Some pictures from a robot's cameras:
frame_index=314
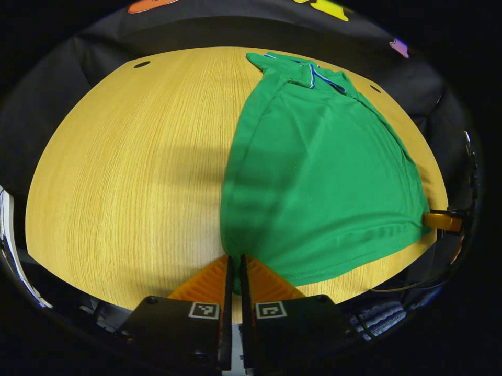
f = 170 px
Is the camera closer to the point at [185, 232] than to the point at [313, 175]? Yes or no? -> yes
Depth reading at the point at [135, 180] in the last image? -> 14.0cm
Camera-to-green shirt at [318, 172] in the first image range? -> 16.9cm
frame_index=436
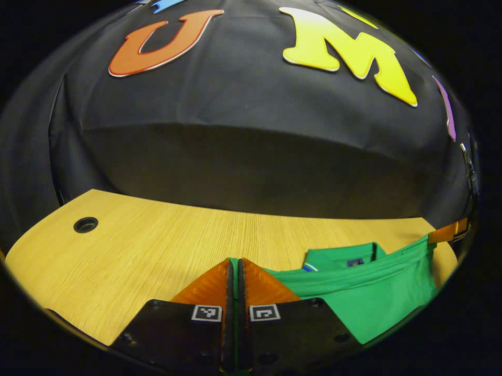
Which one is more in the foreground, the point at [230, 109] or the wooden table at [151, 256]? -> the wooden table at [151, 256]
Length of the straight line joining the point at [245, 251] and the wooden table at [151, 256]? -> 13.1cm
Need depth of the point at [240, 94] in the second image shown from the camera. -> 23.5cm
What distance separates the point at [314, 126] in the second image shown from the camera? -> 24.7cm
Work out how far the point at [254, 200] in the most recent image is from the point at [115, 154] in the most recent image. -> 32.1cm
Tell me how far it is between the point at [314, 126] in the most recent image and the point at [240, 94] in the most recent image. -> 13.5cm
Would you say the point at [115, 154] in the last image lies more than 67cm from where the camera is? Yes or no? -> no
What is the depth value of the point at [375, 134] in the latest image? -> 23.7cm
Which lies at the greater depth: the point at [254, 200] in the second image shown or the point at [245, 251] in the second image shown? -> the point at [254, 200] in the second image shown
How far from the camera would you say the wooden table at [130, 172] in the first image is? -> 14.3cm
